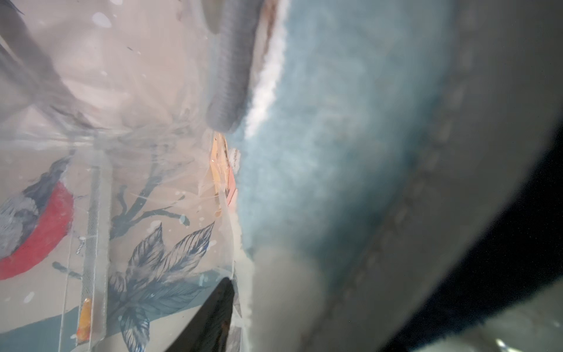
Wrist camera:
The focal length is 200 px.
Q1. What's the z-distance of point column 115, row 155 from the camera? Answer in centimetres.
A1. Around 64.9 cm

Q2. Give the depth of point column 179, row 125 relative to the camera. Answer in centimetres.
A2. Around 72.3 cm

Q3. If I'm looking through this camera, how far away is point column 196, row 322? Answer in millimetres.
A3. Around 67 mm

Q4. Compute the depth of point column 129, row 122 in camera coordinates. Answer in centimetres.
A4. Around 65.8 cm

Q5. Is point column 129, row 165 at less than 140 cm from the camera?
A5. Yes

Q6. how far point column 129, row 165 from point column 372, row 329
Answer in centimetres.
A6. Around 80.2 cm

